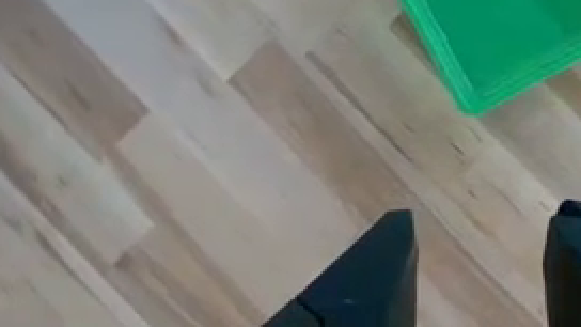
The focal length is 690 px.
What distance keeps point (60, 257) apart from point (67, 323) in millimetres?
39

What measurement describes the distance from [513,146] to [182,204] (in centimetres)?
19.9

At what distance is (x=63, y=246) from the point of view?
441mm

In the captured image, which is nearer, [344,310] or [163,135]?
[344,310]

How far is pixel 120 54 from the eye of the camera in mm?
434

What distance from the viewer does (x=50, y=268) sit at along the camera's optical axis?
44.2 centimetres

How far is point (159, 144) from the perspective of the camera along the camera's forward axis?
43.2 centimetres

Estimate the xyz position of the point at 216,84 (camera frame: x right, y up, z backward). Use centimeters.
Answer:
(-4.2, 4.8, -42.6)

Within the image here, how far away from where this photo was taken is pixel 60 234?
44.1 cm

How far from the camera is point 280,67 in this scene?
0.419m

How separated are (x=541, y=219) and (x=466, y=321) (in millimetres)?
75

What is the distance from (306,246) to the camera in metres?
0.419

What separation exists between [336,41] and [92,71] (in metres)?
0.146

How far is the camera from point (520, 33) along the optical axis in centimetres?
39.4

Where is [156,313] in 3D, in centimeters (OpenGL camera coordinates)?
(-7.5, -8.7, -43.3)

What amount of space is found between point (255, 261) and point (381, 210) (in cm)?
8.0

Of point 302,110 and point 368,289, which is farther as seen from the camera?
point 302,110

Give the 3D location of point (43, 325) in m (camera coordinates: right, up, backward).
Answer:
(-0.140, -0.094, -0.443)

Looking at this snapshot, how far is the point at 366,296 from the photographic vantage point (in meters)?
0.075

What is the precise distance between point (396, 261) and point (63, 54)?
1.285 feet
